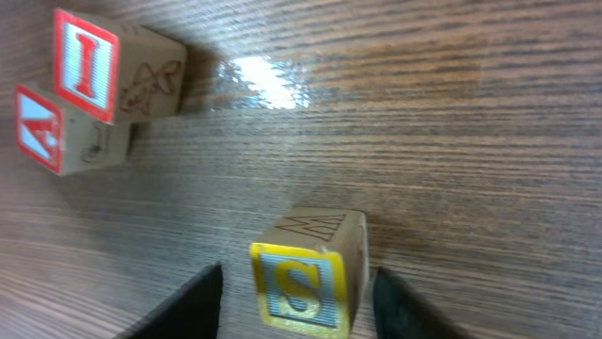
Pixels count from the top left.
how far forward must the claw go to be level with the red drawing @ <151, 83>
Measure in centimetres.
4.0
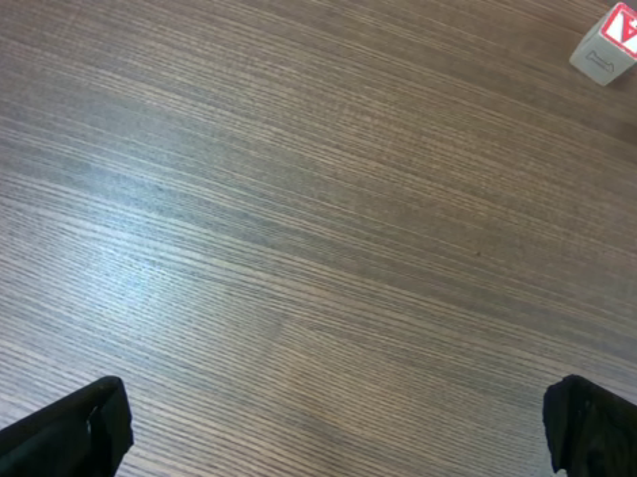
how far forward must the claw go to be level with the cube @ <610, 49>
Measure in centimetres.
22.3
